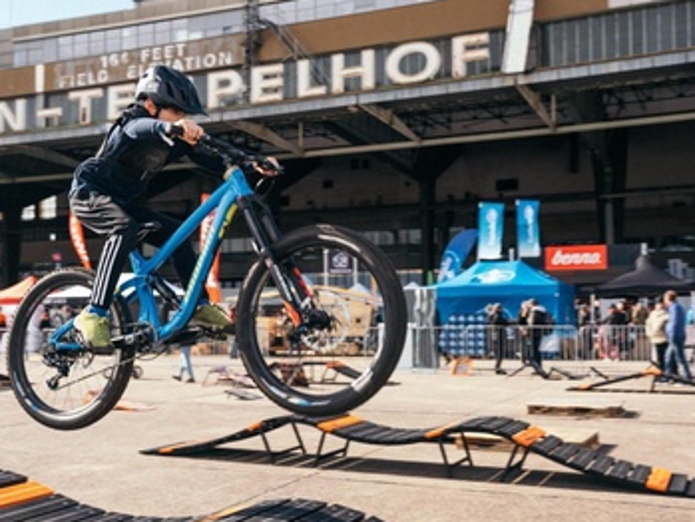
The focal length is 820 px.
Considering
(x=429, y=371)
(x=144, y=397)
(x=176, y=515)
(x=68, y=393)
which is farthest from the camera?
(x=429, y=371)

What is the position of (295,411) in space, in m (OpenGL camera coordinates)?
(-0.20, -0.56, -3.05)

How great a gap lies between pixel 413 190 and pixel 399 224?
7.66 feet

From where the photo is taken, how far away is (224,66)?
119ft

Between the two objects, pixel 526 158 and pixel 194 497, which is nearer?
pixel 194 497

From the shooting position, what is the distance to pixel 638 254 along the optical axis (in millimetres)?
44440

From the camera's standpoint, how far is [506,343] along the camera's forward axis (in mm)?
31460

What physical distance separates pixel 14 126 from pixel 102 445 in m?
9.42

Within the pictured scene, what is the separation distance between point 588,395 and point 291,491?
13461 mm

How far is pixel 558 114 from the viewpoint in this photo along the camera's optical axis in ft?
142

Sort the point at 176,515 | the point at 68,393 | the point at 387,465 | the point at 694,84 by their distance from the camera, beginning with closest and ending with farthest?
the point at 68,393 < the point at 176,515 < the point at 387,465 < the point at 694,84

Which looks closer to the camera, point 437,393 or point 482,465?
point 482,465

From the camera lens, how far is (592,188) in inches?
1969

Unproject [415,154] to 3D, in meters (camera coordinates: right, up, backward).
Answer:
(3.82, 6.13, -47.90)

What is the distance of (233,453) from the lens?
45.4ft

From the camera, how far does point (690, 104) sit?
43.5 meters

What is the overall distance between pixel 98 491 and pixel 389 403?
11.0 m

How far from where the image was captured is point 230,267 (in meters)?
20.0

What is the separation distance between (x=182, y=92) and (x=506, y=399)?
18975mm

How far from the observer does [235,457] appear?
1344cm

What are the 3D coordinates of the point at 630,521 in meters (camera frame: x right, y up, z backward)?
(3.19, -2.96, -9.67)

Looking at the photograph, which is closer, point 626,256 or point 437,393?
point 437,393

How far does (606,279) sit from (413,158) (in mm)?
12582
